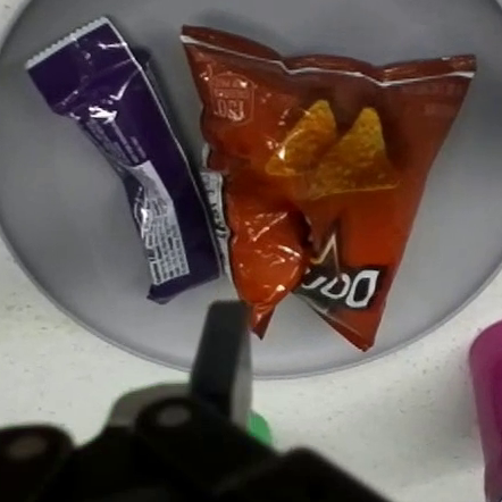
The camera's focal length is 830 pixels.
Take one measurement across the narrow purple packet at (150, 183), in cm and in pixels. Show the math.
Actual span ≈ 13.4 cm
Edges: (70, 34), (203, 282)
Apparent span = √((203 − 70)² + (282 − 34)²) = 281 px
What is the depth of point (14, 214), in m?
0.40
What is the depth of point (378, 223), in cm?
36.9
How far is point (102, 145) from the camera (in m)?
0.35
